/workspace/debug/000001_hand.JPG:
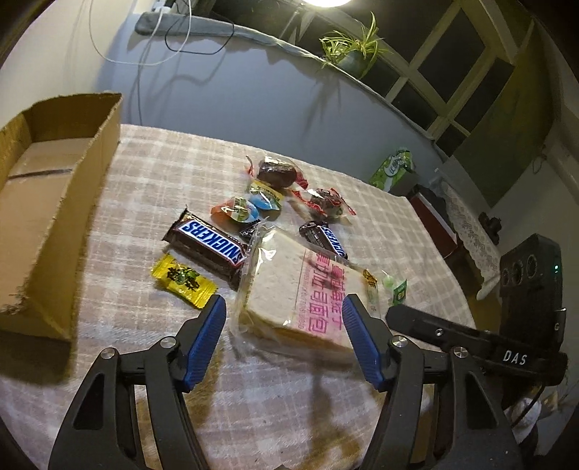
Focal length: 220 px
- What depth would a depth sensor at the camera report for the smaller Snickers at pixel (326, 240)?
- 9.0 in
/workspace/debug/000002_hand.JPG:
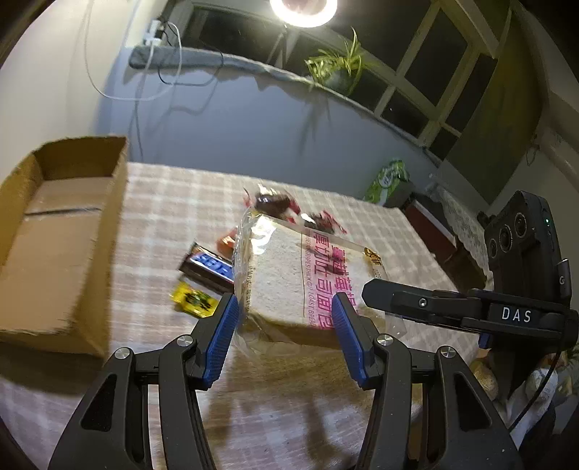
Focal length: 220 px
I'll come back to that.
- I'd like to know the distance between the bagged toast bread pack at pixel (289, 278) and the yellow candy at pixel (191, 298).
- 3.9 in
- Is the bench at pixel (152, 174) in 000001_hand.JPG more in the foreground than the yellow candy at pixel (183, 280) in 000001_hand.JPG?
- No
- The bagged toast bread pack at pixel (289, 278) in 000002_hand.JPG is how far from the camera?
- 5.1 in
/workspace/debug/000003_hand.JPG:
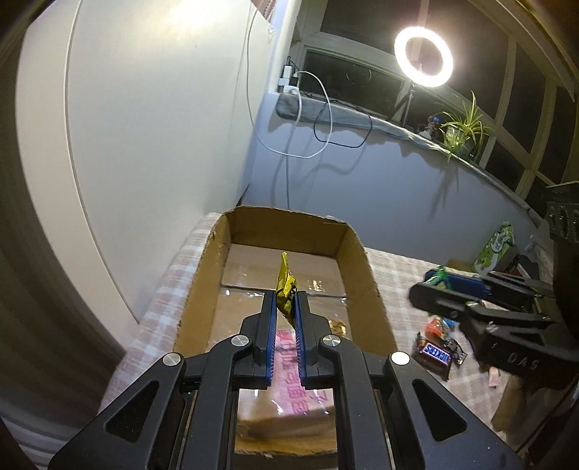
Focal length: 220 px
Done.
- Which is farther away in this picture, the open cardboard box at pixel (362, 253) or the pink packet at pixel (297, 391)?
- The open cardboard box
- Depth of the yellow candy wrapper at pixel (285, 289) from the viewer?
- 4.5 in
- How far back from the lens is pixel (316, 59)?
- 40.3 in
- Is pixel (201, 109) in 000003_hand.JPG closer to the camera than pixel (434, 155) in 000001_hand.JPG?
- Yes
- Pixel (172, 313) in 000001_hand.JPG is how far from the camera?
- 5.2 in
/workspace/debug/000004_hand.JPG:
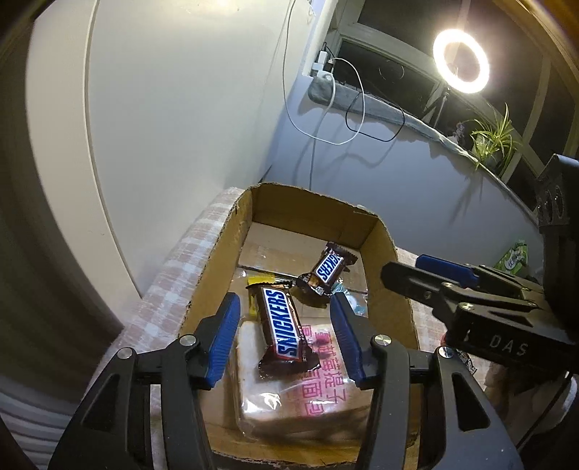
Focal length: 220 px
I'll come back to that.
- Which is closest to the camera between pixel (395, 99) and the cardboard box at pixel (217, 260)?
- The cardboard box at pixel (217, 260)
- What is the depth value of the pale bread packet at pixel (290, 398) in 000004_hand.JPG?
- 4.7 in
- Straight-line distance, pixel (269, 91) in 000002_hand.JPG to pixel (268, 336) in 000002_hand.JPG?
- 28.5 in
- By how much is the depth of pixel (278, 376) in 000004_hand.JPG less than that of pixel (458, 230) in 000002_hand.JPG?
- 34.7 in
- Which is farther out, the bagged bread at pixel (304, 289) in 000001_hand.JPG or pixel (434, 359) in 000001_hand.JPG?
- The bagged bread at pixel (304, 289) in 000001_hand.JPG
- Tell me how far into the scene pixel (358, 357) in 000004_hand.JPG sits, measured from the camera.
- 2.7 in
